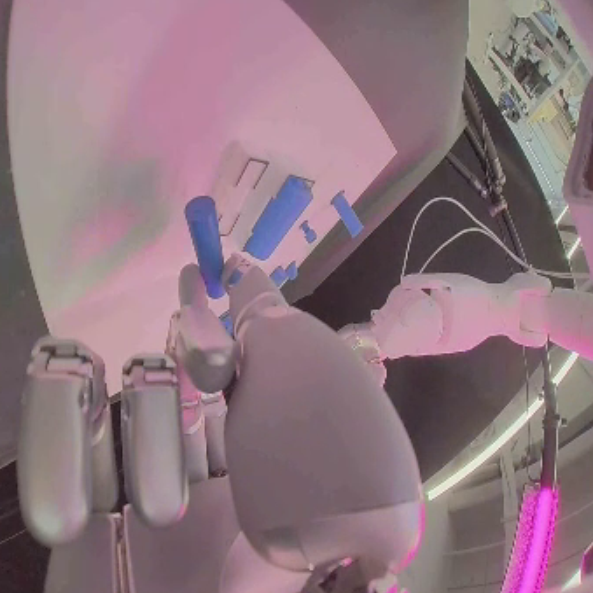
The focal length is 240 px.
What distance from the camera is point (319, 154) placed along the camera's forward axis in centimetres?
19.1

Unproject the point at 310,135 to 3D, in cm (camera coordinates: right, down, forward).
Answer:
(1.4, -9.5, 16.4)

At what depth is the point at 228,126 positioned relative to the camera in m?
0.111

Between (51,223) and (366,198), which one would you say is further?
(366,198)

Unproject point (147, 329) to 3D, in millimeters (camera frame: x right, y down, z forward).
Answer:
(-144, 24, 199)

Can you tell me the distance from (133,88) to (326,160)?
0.550ft

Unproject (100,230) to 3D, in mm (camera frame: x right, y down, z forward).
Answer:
(-98, -31, 93)

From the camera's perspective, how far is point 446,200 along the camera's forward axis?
0.642 metres

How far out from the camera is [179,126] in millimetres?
91

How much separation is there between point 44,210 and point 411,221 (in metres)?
0.797

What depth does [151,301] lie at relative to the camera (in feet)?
0.571

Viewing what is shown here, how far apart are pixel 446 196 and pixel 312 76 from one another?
0.697m

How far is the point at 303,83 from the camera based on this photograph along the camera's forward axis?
121 millimetres

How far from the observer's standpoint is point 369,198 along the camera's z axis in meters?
0.408

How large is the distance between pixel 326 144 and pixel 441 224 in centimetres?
63.7

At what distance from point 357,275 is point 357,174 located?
0.522 meters

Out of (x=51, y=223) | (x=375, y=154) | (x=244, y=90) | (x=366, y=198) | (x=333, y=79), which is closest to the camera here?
(x=51, y=223)

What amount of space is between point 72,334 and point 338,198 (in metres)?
0.276

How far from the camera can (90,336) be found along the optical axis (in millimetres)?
136

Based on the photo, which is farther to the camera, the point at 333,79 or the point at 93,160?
the point at 333,79

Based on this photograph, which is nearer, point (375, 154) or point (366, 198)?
point (375, 154)

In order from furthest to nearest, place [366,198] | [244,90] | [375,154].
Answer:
1. [366,198]
2. [375,154]
3. [244,90]

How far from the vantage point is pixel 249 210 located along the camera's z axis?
0.532ft
